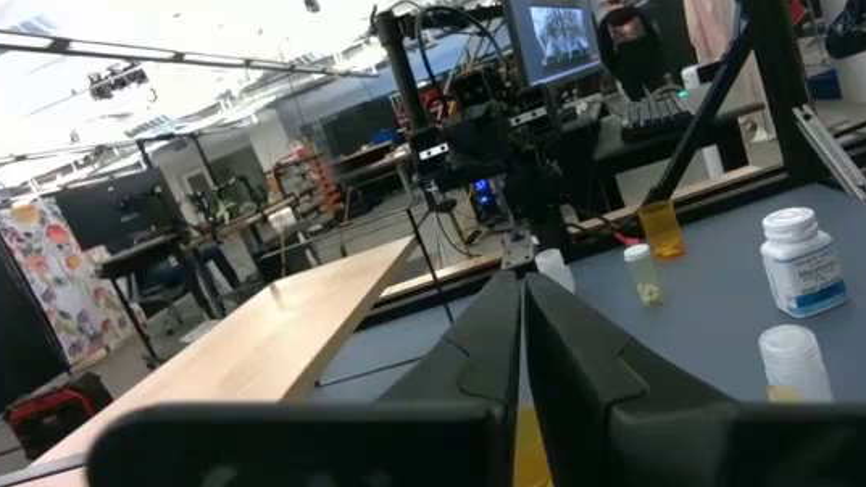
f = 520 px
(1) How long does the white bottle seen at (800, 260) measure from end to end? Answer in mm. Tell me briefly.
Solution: Looks like 89 millimetres.
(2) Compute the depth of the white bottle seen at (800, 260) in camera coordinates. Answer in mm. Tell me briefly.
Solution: Estimated at 430 millimetres.
